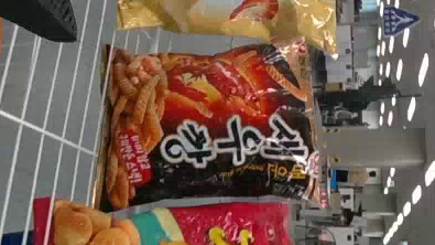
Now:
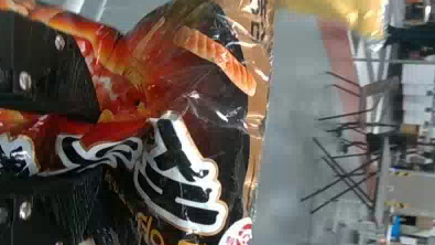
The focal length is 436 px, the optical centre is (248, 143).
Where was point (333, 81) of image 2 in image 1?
hidden
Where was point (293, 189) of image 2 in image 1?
hidden
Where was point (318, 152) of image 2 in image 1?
hidden
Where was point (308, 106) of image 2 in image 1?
hidden
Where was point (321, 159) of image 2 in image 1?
hidden
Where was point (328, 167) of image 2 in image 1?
hidden
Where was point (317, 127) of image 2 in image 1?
hidden
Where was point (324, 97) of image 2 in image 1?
hidden
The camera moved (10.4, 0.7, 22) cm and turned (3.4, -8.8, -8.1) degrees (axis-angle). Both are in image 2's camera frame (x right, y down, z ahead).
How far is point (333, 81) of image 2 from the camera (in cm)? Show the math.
Same point in image 1: hidden, so can't triangulate
Depth ~ 498.1 cm
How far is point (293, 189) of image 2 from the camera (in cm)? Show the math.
Same point in image 1: hidden, so can't triangulate
Depth ~ 401.0 cm
